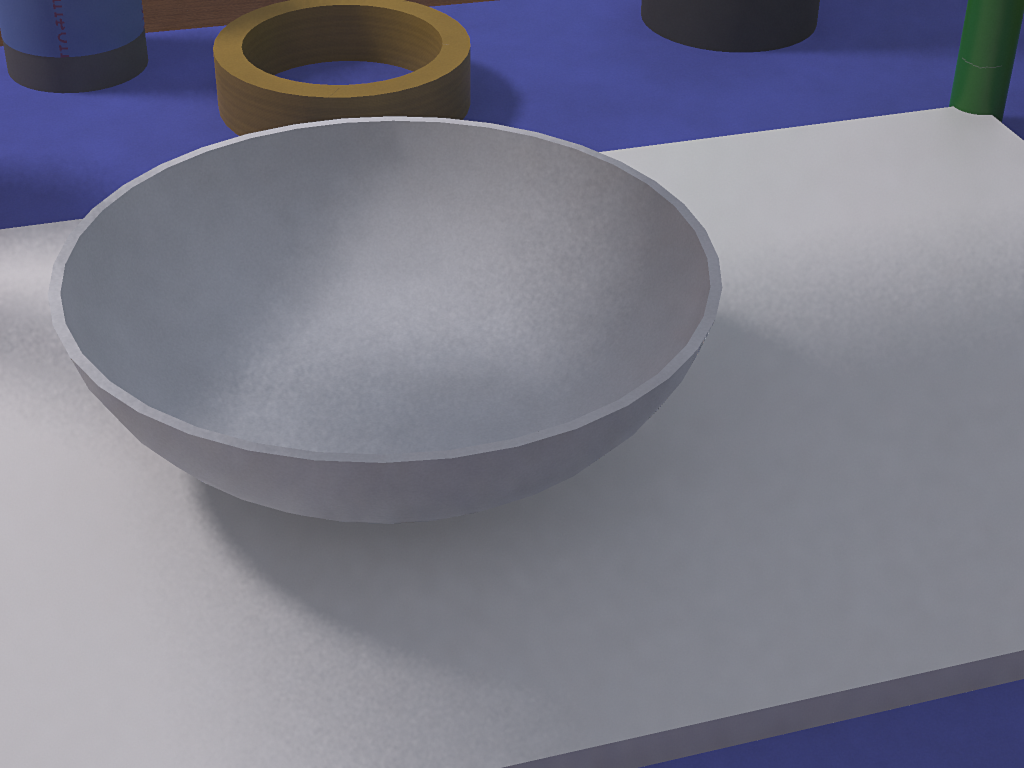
Which is farther out, the bowl at (386,313) or point (103,628)?

the bowl at (386,313)

Estimate depth: point (252,467). Roughly is fine.

36 cm

Measured from the camera, is point (202,693) farther than point (903,274)?

no

I want to know how far the bowl at (386,313) is from point (725,504). Roughly is fine.

12 cm

Could you estimate how far point (725,504) is from the camera? Roughly is fine.

43 cm

Work out how far point (660,753) is from the camera's viewpoint. Roughly is fine.

37 cm

does point (155,16) exceed 400 cm in distance from the camera

no

